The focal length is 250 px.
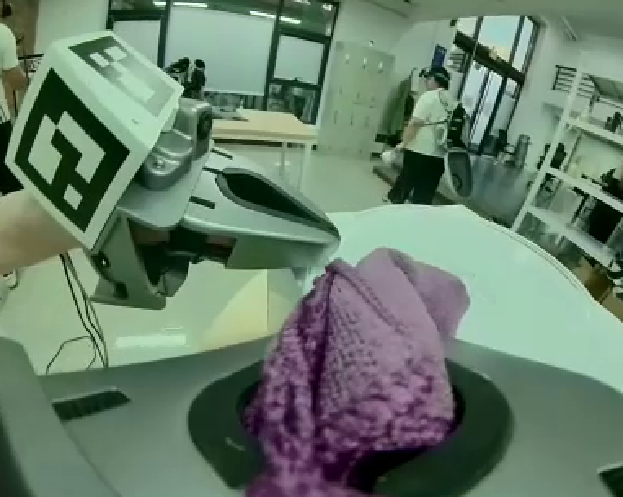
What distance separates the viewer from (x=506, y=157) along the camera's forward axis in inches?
218.27

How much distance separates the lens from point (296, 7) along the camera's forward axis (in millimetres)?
2692

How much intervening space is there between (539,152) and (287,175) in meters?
8.288

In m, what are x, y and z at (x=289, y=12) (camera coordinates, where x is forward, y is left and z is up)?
(2.731, 0.497, 3.525)

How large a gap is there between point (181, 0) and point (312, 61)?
223.1 centimetres

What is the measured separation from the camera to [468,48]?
3.455m

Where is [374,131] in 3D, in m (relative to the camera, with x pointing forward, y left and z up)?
(3.700, -1.021, 1.962)

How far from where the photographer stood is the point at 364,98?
329.4 centimetres

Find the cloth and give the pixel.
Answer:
[357, 354]

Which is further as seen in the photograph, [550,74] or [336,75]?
[550,74]

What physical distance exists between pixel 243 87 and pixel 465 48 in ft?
15.289

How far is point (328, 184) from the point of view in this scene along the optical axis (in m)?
2.965

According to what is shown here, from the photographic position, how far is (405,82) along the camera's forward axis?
3.468 m

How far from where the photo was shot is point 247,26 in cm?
278.1

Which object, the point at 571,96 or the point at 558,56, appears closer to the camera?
the point at 571,96

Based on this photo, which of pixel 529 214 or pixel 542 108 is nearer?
pixel 529 214

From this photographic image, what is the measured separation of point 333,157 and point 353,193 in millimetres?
1269

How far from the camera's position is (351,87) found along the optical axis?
10.292 feet
